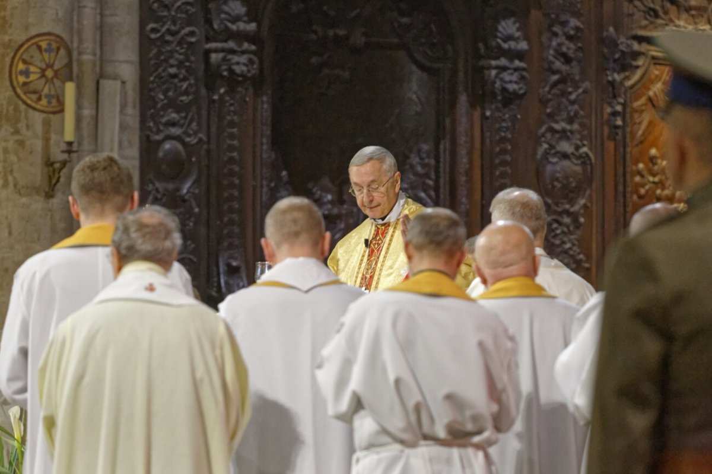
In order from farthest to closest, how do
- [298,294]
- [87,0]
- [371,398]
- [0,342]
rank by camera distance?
[87,0]
[0,342]
[298,294]
[371,398]

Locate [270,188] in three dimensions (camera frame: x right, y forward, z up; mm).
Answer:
(-618, 17031, 353)

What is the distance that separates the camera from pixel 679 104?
398 cm

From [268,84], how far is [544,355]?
25.1 ft

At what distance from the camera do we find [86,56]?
1595 cm

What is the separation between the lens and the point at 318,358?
8.91 meters

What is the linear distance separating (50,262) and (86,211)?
0.25m

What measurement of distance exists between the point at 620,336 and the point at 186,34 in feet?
41.5

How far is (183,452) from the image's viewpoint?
8.11 meters

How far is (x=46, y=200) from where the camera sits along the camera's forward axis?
51.7ft

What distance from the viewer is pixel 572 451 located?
9906mm

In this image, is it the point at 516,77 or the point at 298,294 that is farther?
the point at 516,77

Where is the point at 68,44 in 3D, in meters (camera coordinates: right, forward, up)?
(-1.95, 15.95, 1.31)

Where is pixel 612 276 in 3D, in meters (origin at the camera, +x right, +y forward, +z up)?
(0.42, 3.81, -0.06)

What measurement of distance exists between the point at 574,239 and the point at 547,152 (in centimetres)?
71

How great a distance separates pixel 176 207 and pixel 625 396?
12.4 metres

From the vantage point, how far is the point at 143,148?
16203 mm

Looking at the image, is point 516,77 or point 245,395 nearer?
point 245,395

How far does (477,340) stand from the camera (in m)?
7.80

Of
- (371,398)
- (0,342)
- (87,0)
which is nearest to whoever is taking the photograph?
(371,398)

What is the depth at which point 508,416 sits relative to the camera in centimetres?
804

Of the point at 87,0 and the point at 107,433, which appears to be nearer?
the point at 107,433

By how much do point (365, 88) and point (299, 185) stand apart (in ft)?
3.09
